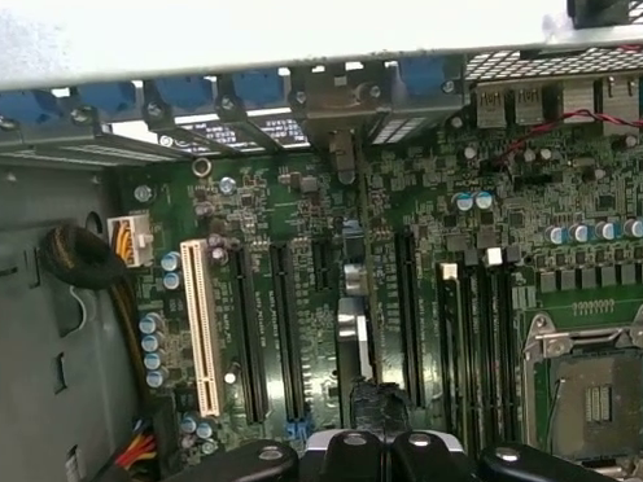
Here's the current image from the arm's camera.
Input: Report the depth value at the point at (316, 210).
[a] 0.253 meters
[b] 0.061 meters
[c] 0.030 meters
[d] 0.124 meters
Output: [a] 0.253 meters
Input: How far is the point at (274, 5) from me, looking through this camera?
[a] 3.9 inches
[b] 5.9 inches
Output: [a] 3.9 inches
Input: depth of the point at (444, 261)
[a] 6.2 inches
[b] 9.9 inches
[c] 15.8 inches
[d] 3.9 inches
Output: [b] 9.9 inches
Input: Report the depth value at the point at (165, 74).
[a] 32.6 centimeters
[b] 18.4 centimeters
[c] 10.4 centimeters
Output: [c] 10.4 centimeters
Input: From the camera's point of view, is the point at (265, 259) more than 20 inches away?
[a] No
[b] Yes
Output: [a] No
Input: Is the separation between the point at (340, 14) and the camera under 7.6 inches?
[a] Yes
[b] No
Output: [a] Yes
